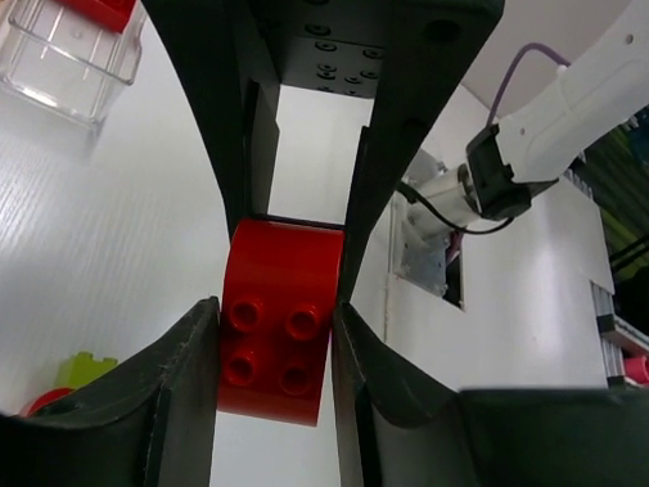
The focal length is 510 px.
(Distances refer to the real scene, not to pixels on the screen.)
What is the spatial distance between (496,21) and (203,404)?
10.4cm

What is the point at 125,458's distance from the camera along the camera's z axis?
0.06 meters

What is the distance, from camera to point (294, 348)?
14.1 centimetres

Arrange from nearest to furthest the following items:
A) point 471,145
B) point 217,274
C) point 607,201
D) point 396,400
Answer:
point 396,400 < point 217,274 < point 471,145 < point 607,201

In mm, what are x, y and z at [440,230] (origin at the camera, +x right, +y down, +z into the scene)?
(135, -15, 598)

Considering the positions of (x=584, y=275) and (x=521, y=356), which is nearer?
(x=521, y=356)

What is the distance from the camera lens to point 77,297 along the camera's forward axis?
1.083 ft

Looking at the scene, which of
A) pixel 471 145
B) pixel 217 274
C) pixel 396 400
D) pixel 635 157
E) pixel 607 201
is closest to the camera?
pixel 396 400

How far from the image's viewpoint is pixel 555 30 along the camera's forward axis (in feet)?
2.38

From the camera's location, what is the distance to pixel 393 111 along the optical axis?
0.14 metres

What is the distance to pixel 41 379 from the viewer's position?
30.0 cm

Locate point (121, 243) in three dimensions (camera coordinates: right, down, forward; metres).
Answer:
(-0.150, 0.000, 0.364)

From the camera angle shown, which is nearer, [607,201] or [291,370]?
[291,370]

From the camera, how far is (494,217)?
53.7 centimetres

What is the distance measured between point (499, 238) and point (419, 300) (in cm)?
23.6

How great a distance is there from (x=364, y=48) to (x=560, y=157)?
362 mm

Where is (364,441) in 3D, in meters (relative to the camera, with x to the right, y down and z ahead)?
(0.006, 0.029, 0.073)

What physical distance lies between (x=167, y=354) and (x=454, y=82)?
0.09 meters

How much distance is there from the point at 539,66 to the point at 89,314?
72.9 cm

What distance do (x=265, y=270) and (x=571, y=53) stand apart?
77.3cm

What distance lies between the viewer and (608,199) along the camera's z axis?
11.780ft

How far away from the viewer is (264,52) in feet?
0.52

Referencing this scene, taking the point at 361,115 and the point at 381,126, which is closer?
the point at 381,126
